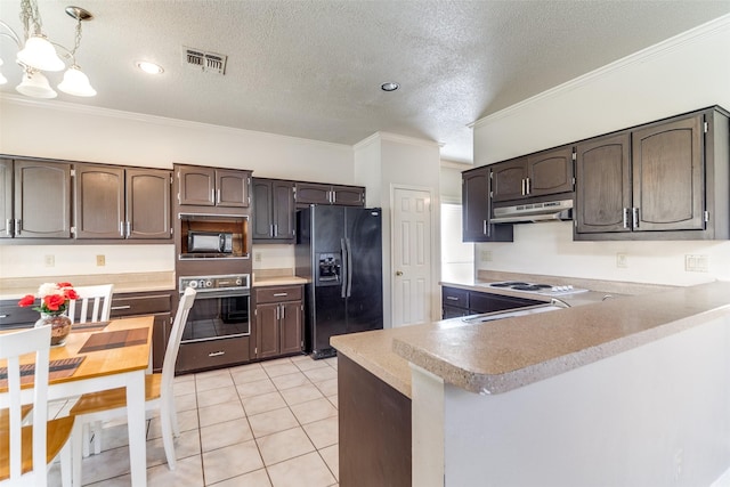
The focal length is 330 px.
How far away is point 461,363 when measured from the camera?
0.65 meters

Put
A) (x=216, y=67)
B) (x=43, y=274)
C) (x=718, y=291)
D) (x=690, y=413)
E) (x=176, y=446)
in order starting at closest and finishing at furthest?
1. (x=690, y=413)
2. (x=718, y=291)
3. (x=176, y=446)
4. (x=216, y=67)
5. (x=43, y=274)

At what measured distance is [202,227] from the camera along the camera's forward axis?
3479 millimetres

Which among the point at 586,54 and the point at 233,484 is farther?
the point at 586,54

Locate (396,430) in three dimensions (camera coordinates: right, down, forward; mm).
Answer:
(91, 540, 957)

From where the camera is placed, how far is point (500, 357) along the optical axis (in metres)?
0.69

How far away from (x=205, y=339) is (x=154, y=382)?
55.5 inches

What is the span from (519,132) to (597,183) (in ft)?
3.79

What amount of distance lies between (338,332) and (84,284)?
260cm

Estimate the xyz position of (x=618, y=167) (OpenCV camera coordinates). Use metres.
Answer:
(1.81, -0.54, 2.36)

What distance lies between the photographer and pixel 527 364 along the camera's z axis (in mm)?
655

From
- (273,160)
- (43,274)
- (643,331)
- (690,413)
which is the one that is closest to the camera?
(643,331)

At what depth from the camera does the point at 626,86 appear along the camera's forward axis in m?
2.57

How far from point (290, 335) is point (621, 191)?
333cm

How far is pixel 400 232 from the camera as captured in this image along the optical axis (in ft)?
14.5

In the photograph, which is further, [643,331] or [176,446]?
[176,446]

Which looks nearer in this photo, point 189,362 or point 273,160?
point 189,362

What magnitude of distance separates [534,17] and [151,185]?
11.7ft

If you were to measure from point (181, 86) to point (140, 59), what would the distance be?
42 cm

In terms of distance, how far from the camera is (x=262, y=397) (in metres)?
2.80

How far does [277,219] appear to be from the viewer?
12.9 ft

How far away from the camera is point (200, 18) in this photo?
6.80 feet

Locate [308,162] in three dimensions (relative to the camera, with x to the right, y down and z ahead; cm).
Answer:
(-76, -110, 448)
